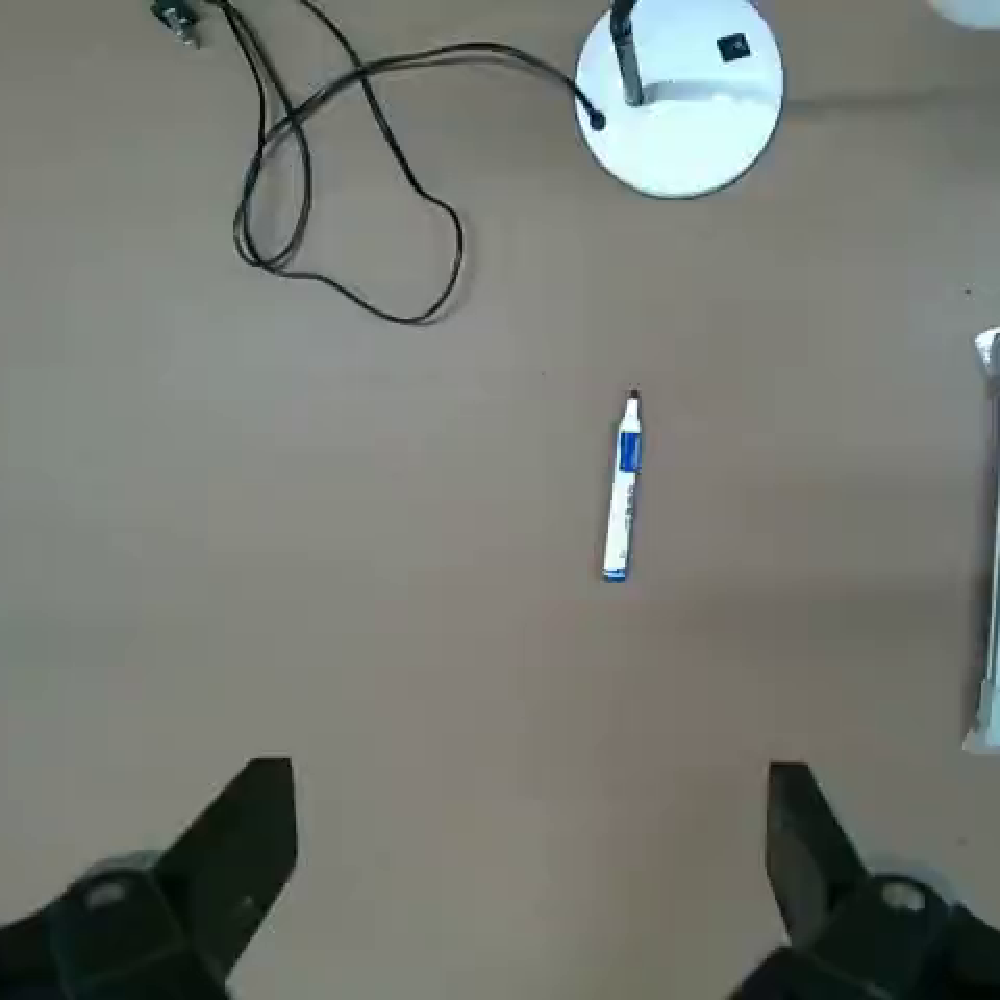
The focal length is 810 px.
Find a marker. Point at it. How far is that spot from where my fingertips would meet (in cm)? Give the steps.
Where the fingertips would meet: pixel (535, 773), depth: about 15.6 cm
Marker: pixel (628, 436), depth: about 56.9 cm
Forward = object depth - fingertip depth = 56.9 - 15.6 = 41.3 cm
Right of the fingertips: about 4.3 cm
Down from the fingertips: about -10.3 cm
Straight-line distance = sqrt(forward^2 + right^2 + down^2) = sqrt(41.3^2 + 4.3^2 + (-10.3)^2) = 42.8 cm
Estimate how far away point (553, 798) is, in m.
0.609
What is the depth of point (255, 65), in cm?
56.5
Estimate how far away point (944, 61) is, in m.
0.541
